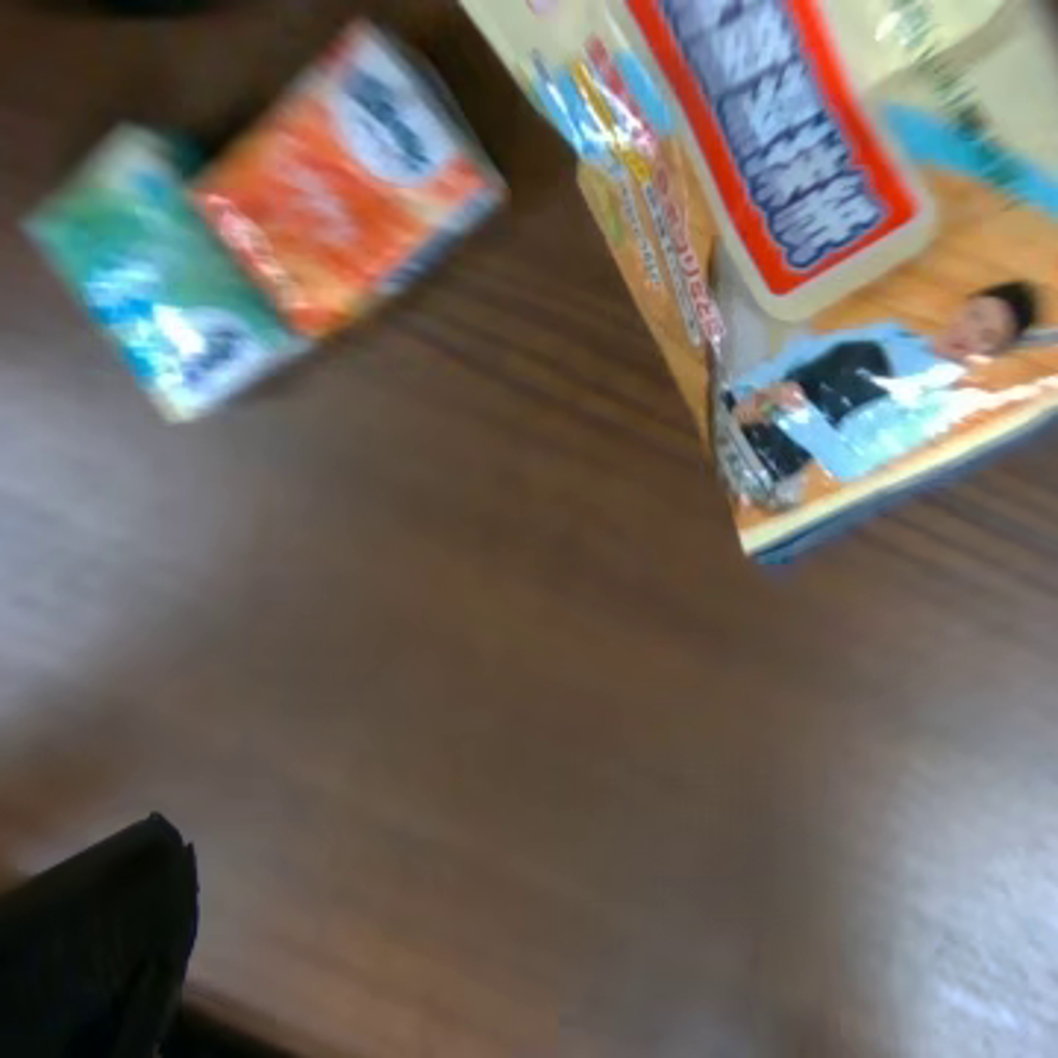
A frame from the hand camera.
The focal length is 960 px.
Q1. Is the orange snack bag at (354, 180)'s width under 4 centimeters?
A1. No.

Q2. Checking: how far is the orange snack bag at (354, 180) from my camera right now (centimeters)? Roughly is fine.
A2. 27

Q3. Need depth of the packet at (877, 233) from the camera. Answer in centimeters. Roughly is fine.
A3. 24

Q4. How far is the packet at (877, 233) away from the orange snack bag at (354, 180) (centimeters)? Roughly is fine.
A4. 14

